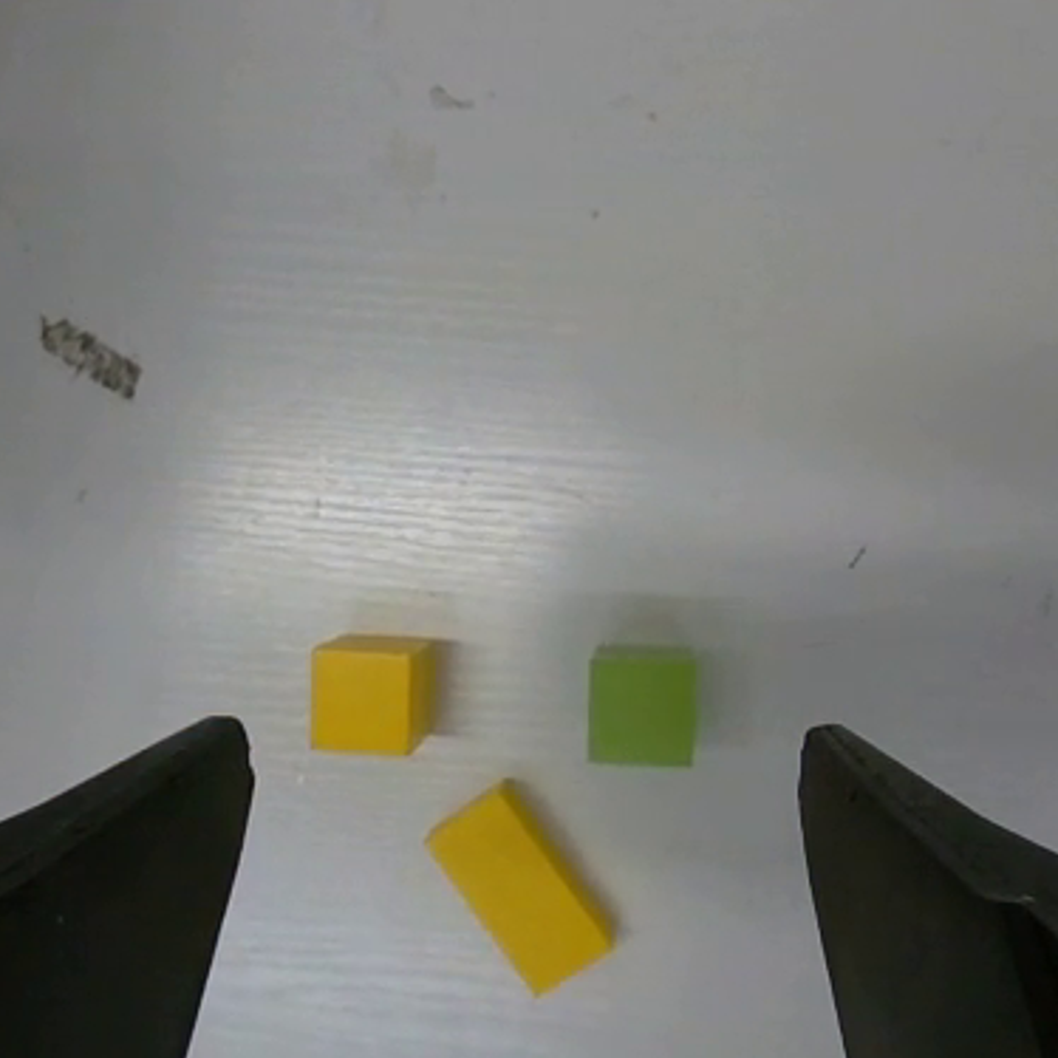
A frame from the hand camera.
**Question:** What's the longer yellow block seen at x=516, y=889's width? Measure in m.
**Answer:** Around 0.028 m across.

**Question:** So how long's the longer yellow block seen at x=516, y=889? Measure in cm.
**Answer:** That's around 5.1 cm.

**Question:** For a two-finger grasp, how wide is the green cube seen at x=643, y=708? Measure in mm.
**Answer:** Around 25 mm, I'd say.

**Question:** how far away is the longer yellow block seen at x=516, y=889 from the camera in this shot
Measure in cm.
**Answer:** That's 28.1 cm.

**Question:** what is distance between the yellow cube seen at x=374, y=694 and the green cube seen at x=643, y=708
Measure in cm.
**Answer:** Roughly 6.4 cm in a straight line.

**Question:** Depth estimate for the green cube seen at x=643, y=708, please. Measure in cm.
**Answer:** 25.9 cm, roughly.

